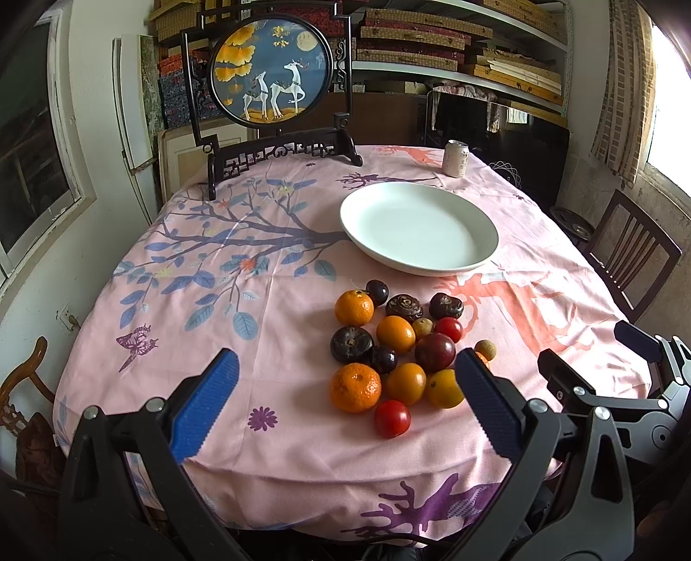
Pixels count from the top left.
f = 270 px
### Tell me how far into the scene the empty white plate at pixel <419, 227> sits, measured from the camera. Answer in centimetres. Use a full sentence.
The empty white plate at pixel <419, 227> has a depth from the camera of 41.9 centimetres.

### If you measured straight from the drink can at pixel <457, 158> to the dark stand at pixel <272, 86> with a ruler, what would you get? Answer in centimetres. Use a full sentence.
Between the drink can at pixel <457, 158> and the dark stand at pixel <272, 86>, the distance is 47.9 centimetres.

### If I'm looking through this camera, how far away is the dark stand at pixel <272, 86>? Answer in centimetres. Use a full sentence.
In this image, the depth of the dark stand at pixel <272, 86> is roughly 48.8 centimetres.

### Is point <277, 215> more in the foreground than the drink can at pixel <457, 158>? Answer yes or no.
yes

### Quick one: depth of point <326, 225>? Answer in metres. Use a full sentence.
Relative to the camera, point <326, 225> sits at a depth of 0.425 metres.

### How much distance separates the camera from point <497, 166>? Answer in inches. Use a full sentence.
The estimated depth of point <497, 166> from the camera is 47.2 inches.

